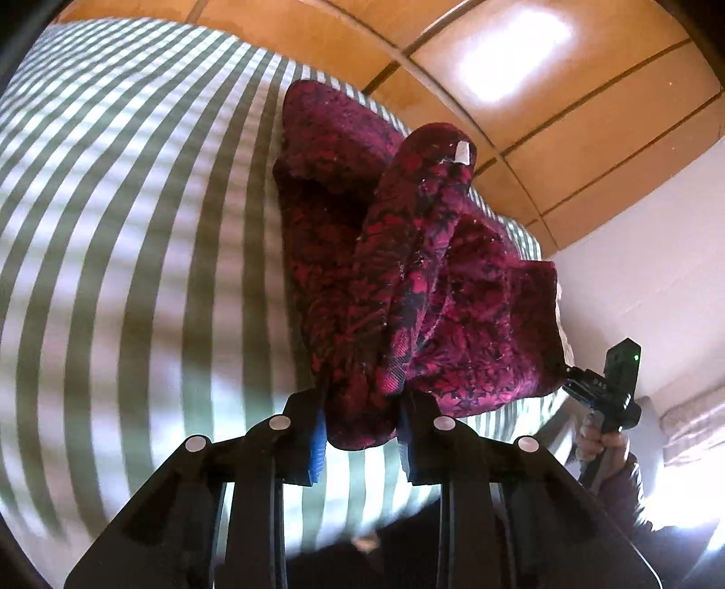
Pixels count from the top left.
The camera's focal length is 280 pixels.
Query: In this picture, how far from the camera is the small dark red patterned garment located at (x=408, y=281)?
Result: 0.104 m
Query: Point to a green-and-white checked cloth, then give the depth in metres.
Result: (x=135, y=271), 0.098 m
